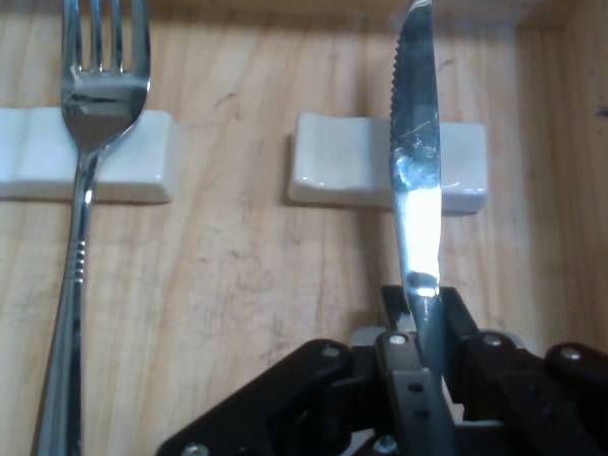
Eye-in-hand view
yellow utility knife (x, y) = Yellow utility knife not visible
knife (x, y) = <414, 172>
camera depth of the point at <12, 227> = 23.3 cm
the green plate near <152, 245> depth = Not in view
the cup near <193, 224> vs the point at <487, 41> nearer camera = Not in view
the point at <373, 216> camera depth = 23.8 cm
